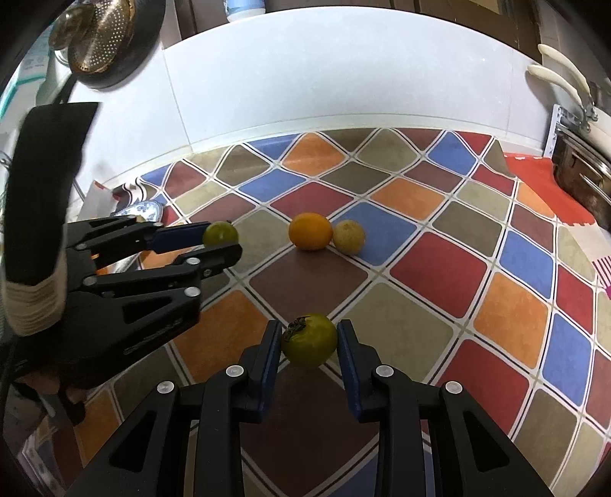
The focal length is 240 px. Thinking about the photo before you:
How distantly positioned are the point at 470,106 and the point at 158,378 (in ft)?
1.751

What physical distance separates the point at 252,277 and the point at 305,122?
256mm

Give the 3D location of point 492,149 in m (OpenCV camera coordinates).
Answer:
(0.306, -0.190, 0.269)

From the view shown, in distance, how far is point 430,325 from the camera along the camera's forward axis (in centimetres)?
13.6

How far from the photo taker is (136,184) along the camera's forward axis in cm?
33.0

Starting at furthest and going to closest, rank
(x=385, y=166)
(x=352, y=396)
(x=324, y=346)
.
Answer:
(x=385, y=166) → (x=324, y=346) → (x=352, y=396)

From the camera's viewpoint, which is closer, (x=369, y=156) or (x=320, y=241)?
(x=320, y=241)

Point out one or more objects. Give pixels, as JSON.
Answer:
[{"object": "colander", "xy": [99, 34]}]

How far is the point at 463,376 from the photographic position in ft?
0.355

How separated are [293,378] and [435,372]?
0.281 ft

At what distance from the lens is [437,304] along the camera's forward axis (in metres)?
0.146

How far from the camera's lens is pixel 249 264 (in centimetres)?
19.5

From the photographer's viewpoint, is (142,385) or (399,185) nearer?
(142,385)

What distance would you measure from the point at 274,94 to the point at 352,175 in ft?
0.558

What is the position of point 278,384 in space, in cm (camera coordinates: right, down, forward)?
(-1.8, 7.1, 12.5)

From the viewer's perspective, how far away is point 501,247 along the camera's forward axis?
16.9 centimetres

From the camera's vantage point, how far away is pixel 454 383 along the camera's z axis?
0.210 feet

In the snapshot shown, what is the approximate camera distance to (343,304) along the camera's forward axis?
158mm
